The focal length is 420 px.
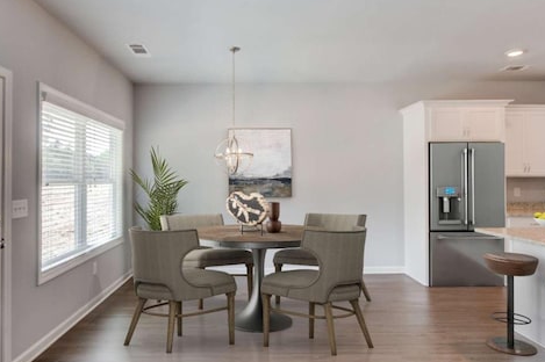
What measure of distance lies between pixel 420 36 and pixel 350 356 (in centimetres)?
284

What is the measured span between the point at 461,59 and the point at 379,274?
2.84 meters

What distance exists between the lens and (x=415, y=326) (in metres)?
3.71

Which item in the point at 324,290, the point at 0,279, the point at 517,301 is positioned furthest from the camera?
the point at 517,301

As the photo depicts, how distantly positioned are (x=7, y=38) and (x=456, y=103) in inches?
183

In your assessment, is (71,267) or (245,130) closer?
(71,267)

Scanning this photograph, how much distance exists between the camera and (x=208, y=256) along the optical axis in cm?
407

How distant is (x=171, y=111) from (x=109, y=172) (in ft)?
4.21

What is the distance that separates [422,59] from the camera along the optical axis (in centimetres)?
467

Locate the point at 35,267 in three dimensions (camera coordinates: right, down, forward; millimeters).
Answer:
(-1728, 630, 2990)

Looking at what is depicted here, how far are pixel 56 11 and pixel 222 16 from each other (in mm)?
1276

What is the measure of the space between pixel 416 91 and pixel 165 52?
342cm

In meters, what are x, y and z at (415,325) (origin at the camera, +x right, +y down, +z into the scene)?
(1.24, 1.26, 3.74)

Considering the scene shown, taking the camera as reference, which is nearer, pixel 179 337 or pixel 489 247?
pixel 179 337

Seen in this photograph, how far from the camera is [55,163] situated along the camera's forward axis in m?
3.45

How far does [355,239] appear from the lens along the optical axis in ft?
10.2

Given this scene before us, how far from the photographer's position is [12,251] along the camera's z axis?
269 cm

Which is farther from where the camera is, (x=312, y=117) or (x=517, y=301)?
(x=312, y=117)

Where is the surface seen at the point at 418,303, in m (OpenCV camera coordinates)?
(1.49, 1.25, 4.39)

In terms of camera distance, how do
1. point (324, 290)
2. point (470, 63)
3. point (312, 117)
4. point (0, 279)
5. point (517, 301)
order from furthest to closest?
point (312, 117) → point (470, 63) → point (517, 301) → point (324, 290) → point (0, 279)

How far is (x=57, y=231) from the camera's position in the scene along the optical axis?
3.47 meters

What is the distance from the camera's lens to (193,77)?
17.3ft

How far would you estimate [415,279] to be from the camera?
5376 mm
